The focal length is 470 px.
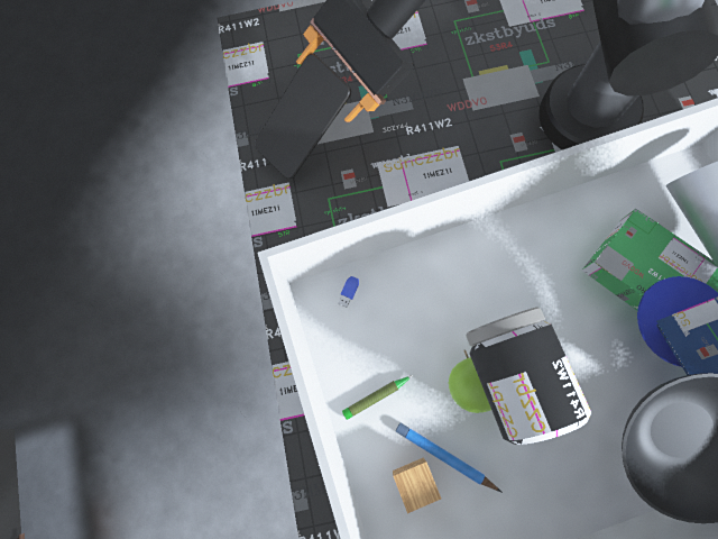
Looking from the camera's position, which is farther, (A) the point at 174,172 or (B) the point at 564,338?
(A) the point at 174,172

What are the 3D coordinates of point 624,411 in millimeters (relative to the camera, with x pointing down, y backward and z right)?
(166, -542, 309)

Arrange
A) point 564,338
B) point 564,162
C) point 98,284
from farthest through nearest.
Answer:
point 98,284 > point 564,338 > point 564,162

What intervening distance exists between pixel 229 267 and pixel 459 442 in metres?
0.918

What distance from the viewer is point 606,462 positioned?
529 mm

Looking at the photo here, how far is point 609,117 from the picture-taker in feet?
1.916

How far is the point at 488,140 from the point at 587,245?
0.631ft

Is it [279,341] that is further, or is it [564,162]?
[279,341]

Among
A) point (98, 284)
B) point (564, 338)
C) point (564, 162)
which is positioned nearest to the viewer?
point (564, 162)

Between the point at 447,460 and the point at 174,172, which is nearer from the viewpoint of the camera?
the point at 447,460

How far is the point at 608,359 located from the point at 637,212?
18.2cm

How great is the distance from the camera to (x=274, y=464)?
1.157 metres

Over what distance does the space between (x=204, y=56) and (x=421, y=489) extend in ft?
4.801

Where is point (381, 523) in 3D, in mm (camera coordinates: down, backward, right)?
(286, -524, 26)

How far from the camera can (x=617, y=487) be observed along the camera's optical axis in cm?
52.2

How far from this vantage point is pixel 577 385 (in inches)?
17.02

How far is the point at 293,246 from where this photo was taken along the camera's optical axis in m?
0.493

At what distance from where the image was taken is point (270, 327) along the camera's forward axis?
59.3cm

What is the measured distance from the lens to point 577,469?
52.9 cm

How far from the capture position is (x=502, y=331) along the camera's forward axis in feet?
1.436

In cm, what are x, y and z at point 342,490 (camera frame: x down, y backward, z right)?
(22.1, -46.6, -1.6)

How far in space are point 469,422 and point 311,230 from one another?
31.3 cm

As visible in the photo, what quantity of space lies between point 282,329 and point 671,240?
1.533 feet
